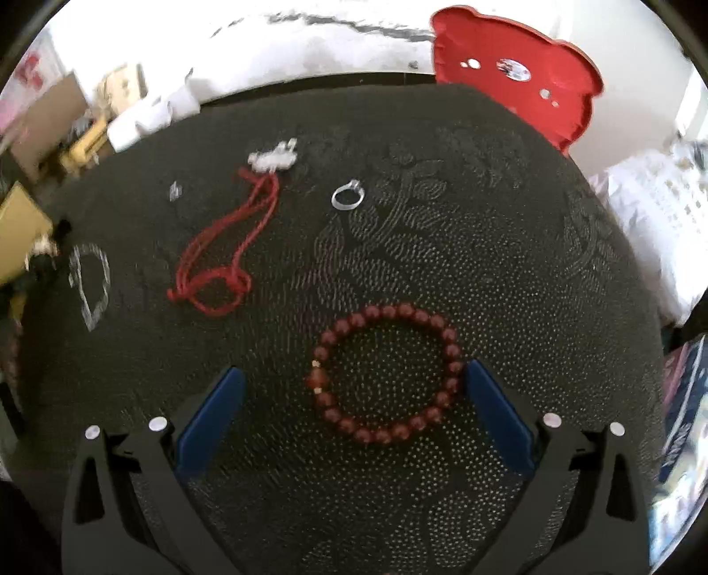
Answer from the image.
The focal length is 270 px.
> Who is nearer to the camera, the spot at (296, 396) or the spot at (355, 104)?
spot at (296, 396)
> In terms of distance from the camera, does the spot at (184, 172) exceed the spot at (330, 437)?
yes
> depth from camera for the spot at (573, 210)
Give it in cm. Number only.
15.6
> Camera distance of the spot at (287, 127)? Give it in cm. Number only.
20.9
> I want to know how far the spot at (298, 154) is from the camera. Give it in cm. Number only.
18.6
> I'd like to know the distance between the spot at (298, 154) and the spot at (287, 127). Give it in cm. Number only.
5.1
